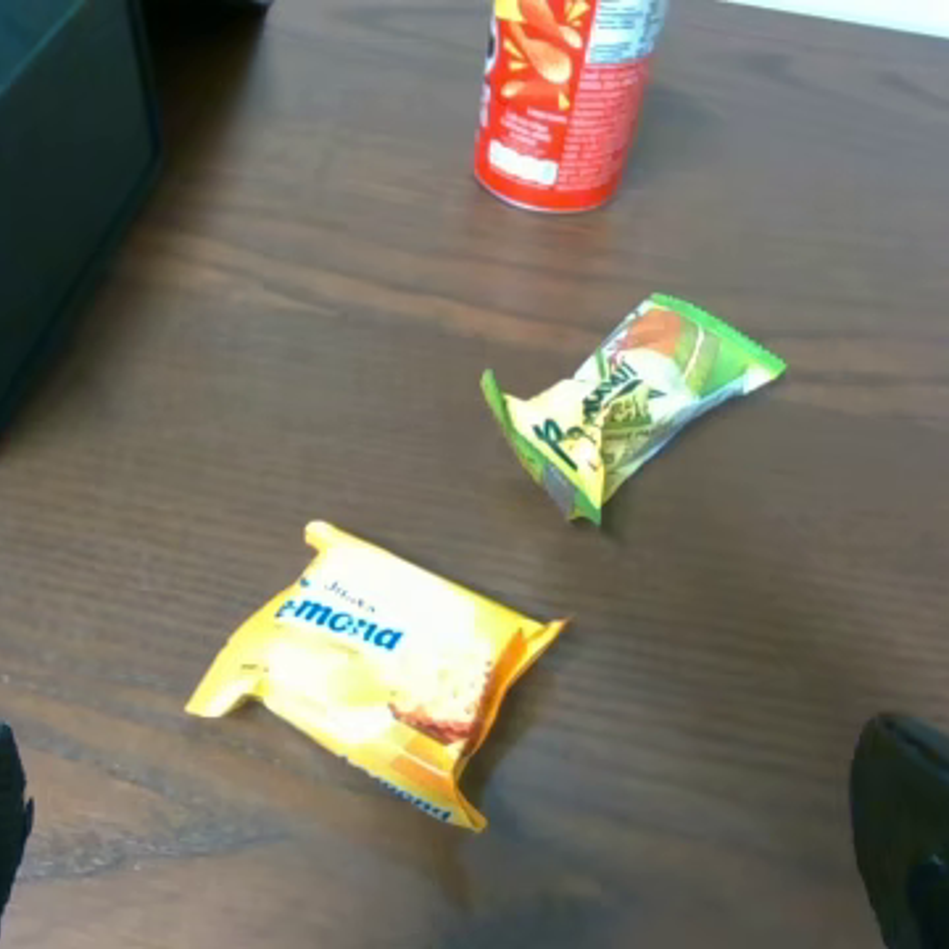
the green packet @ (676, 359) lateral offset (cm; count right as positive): +8
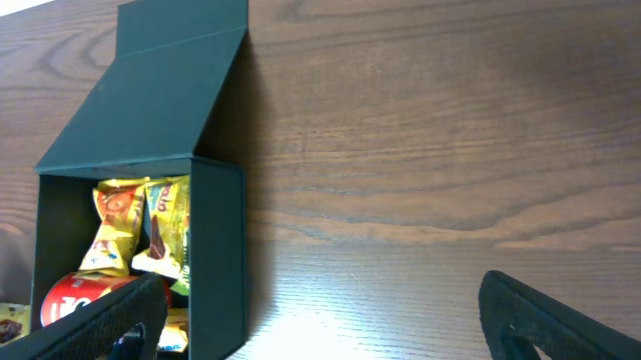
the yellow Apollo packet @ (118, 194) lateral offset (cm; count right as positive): -23
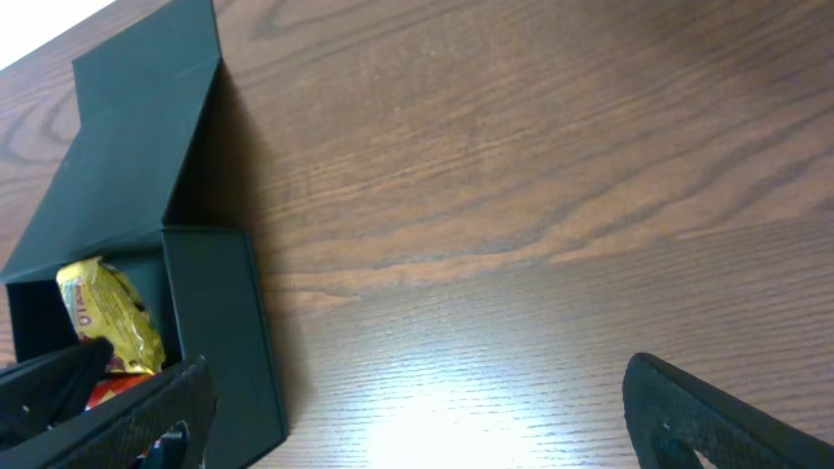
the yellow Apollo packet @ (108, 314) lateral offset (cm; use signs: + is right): -23
